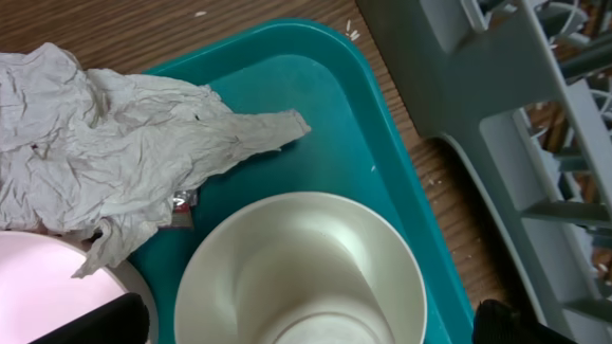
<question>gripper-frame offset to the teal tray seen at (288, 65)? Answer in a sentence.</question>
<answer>The TCP reaches the teal tray seen at (288, 65) after a tool-frame translation of 1.3 cm to the left, 5.0 cm up and 14.1 cm forward.</answer>
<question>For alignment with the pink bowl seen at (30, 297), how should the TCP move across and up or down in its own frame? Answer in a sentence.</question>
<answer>The alignment correction needed for the pink bowl seen at (30, 297) in the gripper frame is 15.3 cm to the left and 6.2 cm down.</answer>
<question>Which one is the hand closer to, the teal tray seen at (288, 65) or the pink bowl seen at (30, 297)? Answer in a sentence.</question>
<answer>Between the teal tray and the pink bowl, the closer to the fingers is the teal tray.</answer>
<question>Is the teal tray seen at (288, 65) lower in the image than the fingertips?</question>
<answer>No.</answer>
